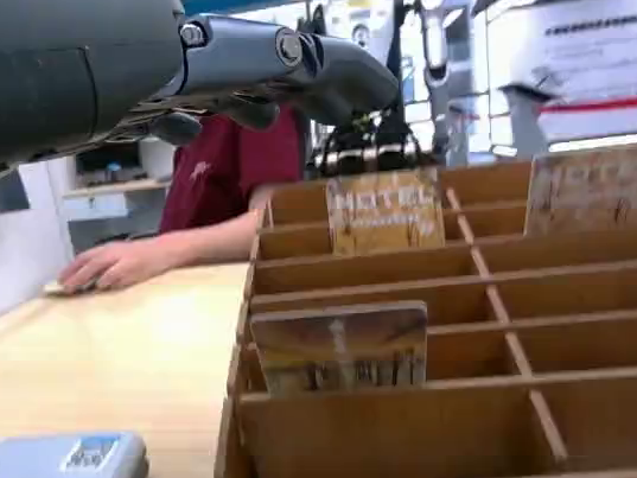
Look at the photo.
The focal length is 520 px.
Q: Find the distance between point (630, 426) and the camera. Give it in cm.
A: 15.6
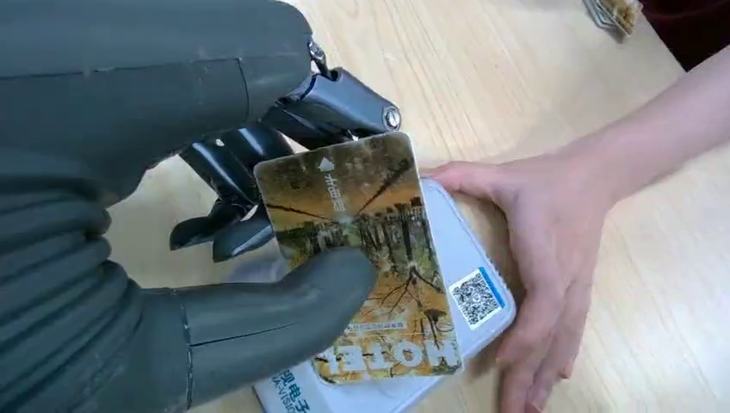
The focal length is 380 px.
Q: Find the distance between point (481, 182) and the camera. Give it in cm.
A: 23.8
